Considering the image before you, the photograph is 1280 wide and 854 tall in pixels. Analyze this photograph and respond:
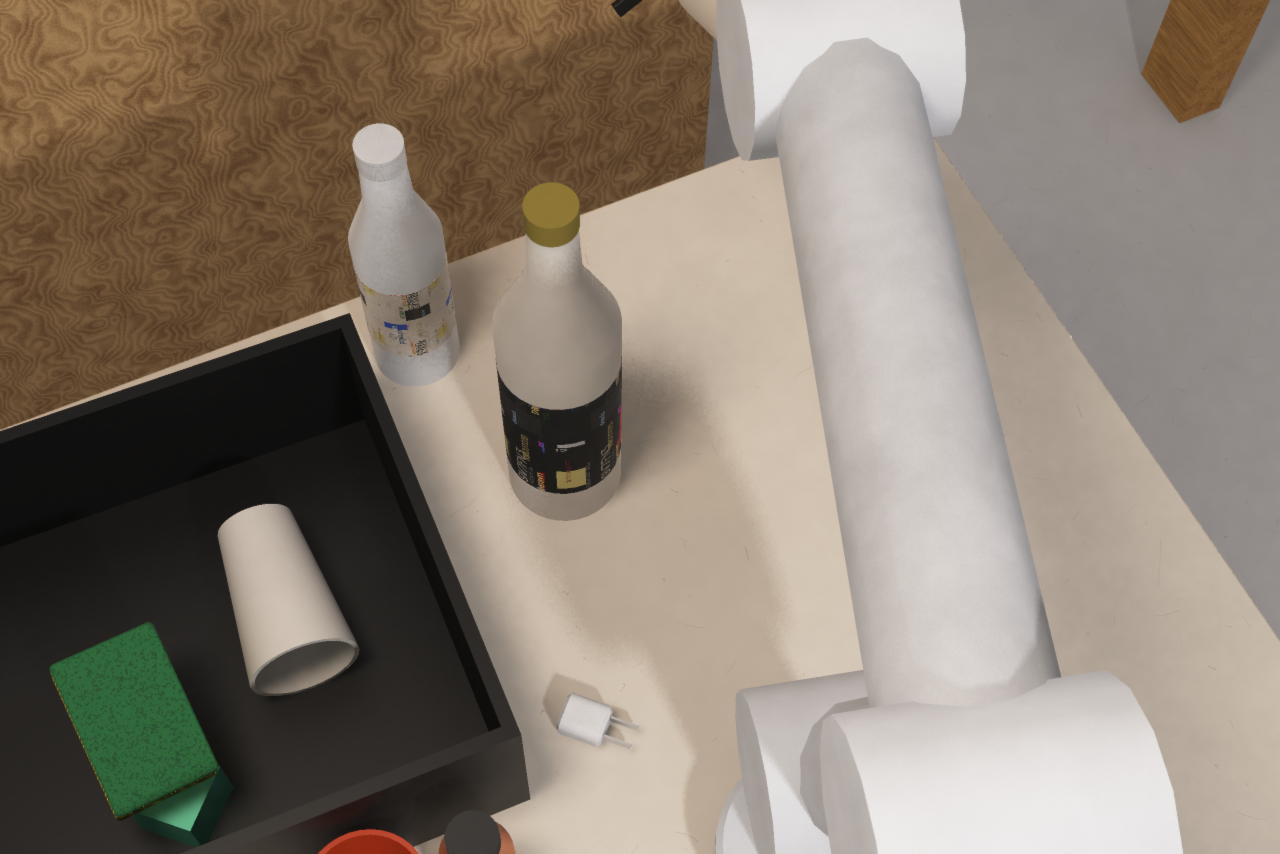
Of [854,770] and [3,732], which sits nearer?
[854,770]

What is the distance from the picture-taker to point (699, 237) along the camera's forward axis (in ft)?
4.182

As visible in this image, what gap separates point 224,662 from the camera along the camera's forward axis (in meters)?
1.107

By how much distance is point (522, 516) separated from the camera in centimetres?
116.3

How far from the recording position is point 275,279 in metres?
1.736

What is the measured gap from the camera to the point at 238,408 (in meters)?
1.121

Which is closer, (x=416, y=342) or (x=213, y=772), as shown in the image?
(x=213, y=772)

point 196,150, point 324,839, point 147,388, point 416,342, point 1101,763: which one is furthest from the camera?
point 196,150

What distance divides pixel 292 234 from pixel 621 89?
1.160 ft

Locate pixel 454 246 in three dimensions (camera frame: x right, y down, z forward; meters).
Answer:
(-0.194, -0.189, 1.824)

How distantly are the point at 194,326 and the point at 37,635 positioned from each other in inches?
26.47

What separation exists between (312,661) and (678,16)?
2.706 feet

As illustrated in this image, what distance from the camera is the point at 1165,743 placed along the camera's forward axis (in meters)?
1.092

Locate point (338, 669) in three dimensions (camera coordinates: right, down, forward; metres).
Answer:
(-0.190, 0.153, 1.096)

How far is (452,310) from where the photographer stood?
1.173m

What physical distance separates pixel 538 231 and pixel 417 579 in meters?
0.314

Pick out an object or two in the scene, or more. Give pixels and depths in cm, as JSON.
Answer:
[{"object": "sponge", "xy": [134, 720], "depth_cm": 98.9}, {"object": "bottle", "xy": [401, 265], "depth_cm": 108.6}]

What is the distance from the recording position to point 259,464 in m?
1.176
